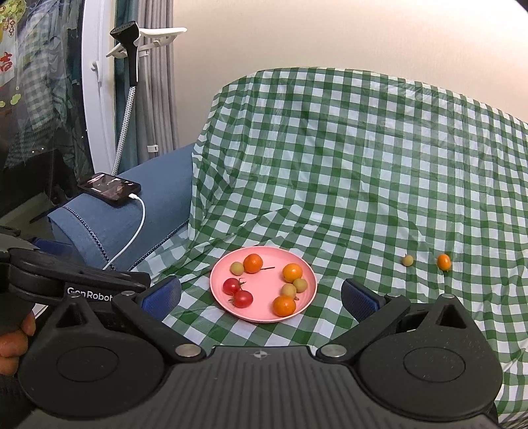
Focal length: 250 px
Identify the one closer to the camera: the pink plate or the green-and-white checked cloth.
pink plate

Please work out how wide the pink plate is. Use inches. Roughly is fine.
8

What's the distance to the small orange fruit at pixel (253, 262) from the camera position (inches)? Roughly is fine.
19

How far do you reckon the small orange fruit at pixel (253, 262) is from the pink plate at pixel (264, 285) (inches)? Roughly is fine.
2

